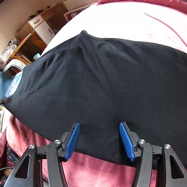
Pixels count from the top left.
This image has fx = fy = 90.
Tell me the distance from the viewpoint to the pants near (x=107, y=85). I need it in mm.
It's about 139 millimeters away.
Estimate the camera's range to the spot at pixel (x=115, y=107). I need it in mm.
About 123 millimeters.
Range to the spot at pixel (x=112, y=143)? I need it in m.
0.105 meters from the camera.
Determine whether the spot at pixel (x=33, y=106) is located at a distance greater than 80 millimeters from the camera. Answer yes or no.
Yes
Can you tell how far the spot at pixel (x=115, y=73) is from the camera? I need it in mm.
The depth is 141 millimeters.
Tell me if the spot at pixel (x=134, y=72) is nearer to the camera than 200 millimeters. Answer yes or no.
Yes
